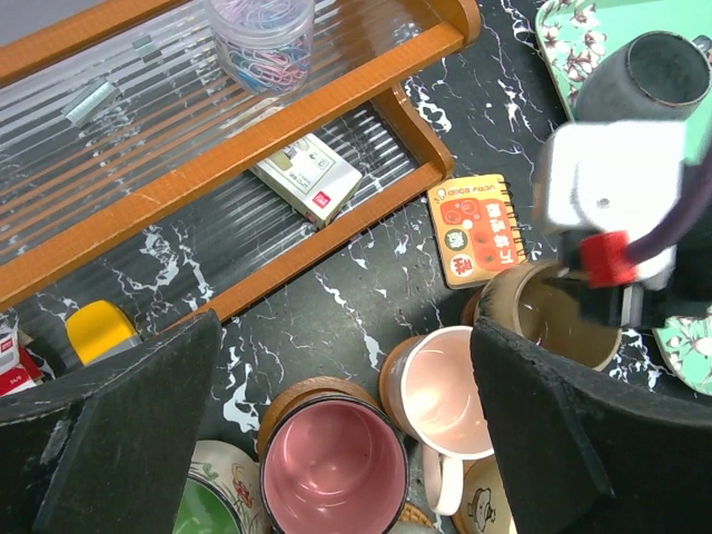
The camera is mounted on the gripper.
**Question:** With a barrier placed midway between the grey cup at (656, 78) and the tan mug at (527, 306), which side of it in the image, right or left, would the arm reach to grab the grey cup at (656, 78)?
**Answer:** Right.

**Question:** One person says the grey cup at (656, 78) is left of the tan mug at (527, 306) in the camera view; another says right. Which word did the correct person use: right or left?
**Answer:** Right.

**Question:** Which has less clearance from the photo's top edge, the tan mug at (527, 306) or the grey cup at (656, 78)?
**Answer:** The grey cup.

